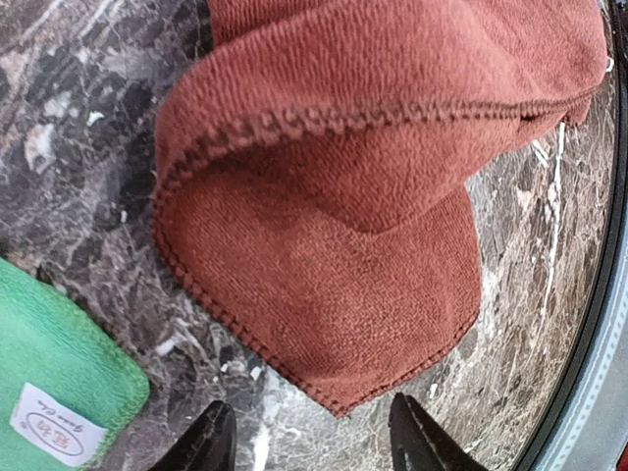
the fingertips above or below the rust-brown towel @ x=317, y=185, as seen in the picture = below
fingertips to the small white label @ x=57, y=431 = 9.3 cm left, 1.3 cm down and 1.4 cm back
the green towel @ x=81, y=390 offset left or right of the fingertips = 8.0 cm left
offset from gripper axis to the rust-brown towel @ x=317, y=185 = 0.0 cm right and 6.4 cm up
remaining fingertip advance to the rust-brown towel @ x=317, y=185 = 2.0 cm
